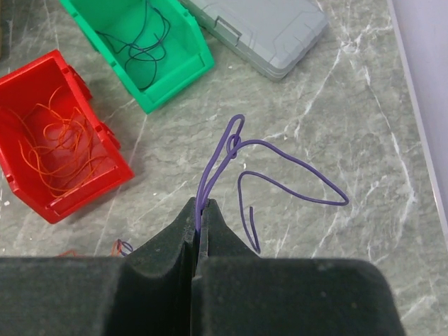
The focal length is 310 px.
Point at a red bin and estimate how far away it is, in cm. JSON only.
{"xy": [63, 164], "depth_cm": 42.5}
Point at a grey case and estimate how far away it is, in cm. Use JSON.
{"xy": [269, 27], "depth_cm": 42.4}
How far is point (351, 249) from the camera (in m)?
0.408
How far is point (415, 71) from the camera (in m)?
0.476
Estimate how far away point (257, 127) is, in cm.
44.3
